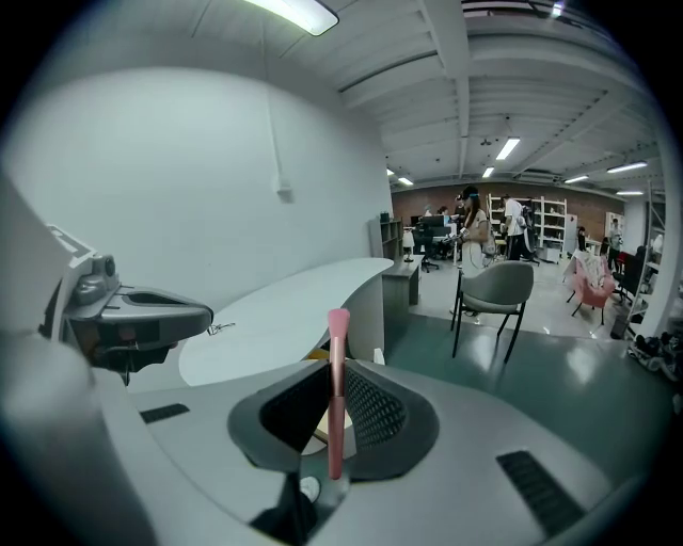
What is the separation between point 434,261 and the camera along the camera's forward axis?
4113 millimetres

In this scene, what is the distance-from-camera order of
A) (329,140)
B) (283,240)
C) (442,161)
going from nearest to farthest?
(283,240), (329,140), (442,161)

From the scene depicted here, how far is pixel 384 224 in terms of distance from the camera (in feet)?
5.98

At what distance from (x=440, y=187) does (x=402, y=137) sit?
2.44 m

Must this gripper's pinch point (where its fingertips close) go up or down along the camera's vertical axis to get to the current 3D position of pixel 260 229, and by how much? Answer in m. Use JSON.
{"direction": "up", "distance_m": 0.341}

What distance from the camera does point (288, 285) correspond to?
869 millimetres

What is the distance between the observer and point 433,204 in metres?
4.06

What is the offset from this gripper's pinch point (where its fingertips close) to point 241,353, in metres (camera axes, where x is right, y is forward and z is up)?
(-0.255, 0.273, -0.147)

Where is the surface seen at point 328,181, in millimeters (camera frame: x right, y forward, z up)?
(-86, 1226, 819)

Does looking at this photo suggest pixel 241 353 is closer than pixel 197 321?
No

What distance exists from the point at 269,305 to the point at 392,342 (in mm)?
1124

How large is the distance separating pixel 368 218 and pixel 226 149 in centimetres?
149.5

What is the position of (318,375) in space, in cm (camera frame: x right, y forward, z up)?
(-1.3, 9.6, -6.2)

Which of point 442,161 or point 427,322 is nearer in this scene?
point 427,322

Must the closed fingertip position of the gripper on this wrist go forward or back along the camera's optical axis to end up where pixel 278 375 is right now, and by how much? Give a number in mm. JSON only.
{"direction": "back", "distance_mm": 28}

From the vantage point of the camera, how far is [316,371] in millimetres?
95

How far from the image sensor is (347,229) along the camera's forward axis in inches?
58.61

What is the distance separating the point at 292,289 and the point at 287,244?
0.37 metres

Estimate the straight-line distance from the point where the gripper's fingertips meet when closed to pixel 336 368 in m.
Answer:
0.01

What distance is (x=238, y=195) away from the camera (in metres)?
0.72

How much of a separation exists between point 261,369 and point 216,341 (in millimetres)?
252

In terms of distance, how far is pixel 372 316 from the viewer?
3.436 feet

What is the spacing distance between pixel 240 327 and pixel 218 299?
33.8 cm

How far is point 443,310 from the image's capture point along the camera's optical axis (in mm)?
1941

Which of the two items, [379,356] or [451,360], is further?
[451,360]

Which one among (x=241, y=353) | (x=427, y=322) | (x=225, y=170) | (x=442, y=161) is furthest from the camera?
(x=442, y=161)

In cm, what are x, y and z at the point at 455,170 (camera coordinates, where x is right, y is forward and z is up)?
(335.9, 353.5, 317.4)
